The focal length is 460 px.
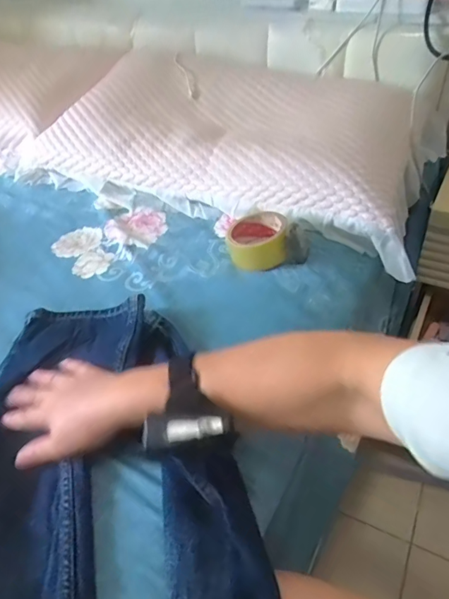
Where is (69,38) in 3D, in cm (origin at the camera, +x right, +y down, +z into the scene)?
(-41.8, -70.3, 124.0)

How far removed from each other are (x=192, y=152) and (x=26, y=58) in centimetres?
53.8

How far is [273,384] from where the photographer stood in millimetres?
352

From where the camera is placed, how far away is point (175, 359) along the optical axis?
20.89 inches

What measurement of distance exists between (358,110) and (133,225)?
414mm

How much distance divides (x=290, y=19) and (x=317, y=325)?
0.75 m

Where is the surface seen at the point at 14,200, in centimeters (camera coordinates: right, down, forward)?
(-39.5, -18.5, 86.5)

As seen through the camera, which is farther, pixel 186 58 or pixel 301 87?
pixel 186 58

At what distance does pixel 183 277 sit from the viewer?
0.67 m

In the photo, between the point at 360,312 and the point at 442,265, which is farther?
the point at 442,265

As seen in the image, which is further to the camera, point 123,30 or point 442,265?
point 123,30

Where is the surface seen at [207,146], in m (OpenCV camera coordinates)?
(-0.030, -0.268, 0.807)

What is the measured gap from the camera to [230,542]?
0.39 meters

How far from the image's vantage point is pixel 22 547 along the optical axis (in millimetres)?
400

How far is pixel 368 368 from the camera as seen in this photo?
1.065 feet

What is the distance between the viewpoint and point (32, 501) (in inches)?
17.09

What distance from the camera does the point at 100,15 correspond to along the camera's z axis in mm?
1184

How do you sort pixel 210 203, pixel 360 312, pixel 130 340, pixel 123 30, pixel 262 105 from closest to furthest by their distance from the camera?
pixel 130 340, pixel 360 312, pixel 210 203, pixel 262 105, pixel 123 30

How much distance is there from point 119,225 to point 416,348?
58.3cm

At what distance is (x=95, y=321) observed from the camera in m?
0.61

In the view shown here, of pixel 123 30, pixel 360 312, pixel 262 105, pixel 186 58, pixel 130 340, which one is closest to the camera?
pixel 130 340

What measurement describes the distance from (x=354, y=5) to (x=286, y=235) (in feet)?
2.00

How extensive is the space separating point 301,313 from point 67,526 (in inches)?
14.10
